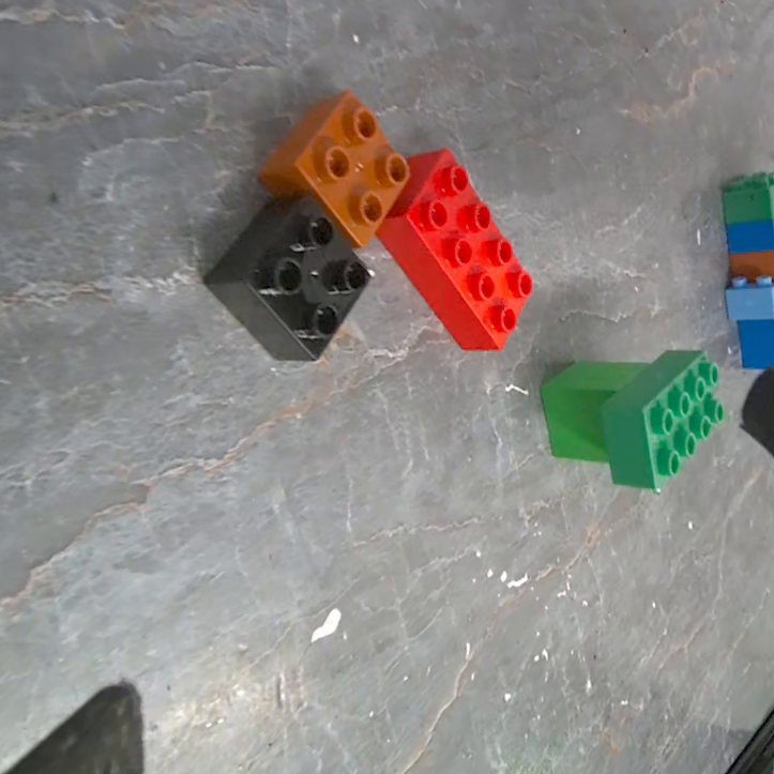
From the lens, the small green brick near 663,413 is about 272mm away.
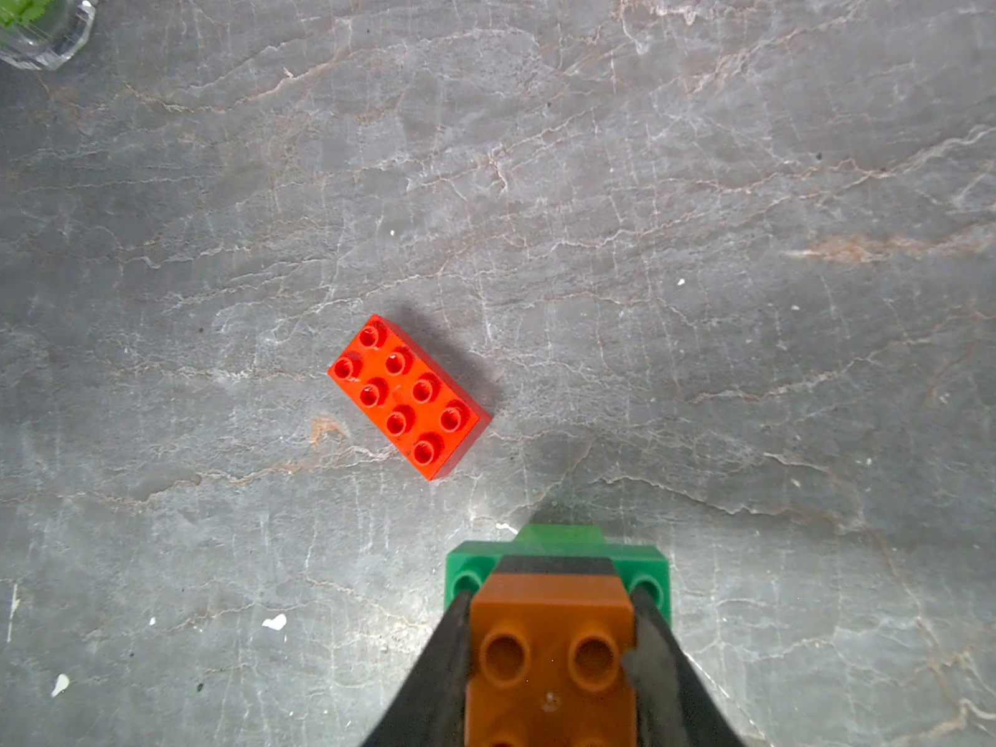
From the lens, the red lego brick near 408,395 is about 172mm away.
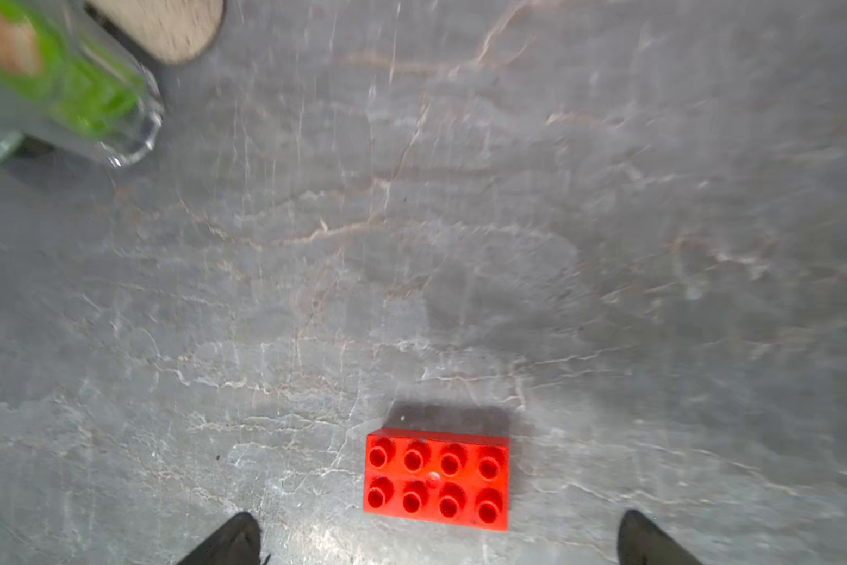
From the lens, the red lego brick is about 160mm away.
